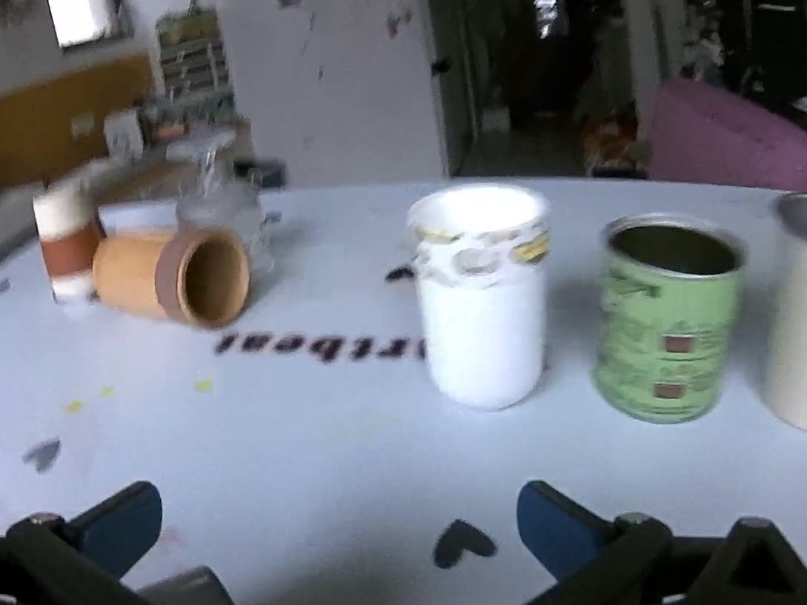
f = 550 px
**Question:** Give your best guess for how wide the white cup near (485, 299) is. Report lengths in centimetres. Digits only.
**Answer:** 5.7

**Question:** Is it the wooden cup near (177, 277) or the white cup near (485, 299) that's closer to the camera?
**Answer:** white cup

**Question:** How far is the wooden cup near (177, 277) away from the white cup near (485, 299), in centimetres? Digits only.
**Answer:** 20.5

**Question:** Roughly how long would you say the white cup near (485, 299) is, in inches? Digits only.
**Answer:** 4.3

